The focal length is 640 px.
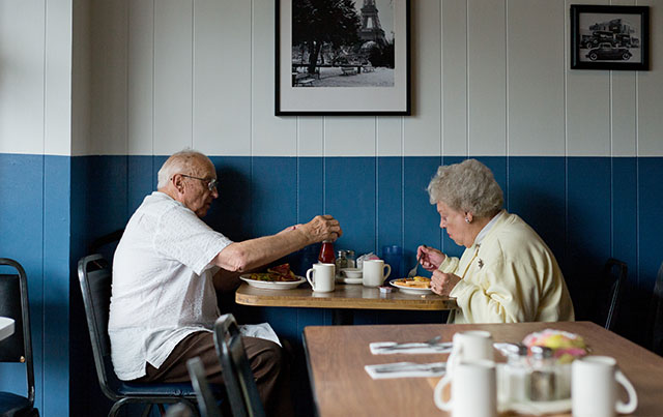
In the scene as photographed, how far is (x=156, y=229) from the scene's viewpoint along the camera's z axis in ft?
8.29

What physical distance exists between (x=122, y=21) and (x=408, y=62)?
1.42 m

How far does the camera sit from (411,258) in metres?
3.17

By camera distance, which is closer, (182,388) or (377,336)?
(377,336)

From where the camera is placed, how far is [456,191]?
2.63 m

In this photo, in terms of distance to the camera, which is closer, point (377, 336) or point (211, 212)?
point (377, 336)

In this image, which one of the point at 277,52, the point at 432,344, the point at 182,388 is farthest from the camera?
the point at 277,52

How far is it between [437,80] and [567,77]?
67 centimetres

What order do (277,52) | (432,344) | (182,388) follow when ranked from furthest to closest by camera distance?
(277,52)
(182,388)
(432,344)

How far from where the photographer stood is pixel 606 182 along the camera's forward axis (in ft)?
10.7

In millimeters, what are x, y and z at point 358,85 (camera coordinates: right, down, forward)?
(136, -612, 3156)

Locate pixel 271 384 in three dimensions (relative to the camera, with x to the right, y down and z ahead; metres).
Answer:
(-0.23, 0.68, 2.45)

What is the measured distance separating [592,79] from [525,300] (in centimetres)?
153

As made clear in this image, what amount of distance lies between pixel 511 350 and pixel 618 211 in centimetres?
224

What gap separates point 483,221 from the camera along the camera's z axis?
2.66 metres

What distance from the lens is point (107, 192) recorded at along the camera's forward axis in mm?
3111

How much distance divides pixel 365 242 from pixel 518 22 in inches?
53.7

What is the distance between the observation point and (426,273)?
3174 millimetres

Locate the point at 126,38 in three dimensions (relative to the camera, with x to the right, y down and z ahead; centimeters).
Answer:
(-100, -83, 312)

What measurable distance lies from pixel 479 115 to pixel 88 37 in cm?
196

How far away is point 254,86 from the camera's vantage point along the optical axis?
3.16m

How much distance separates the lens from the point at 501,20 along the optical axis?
322cm
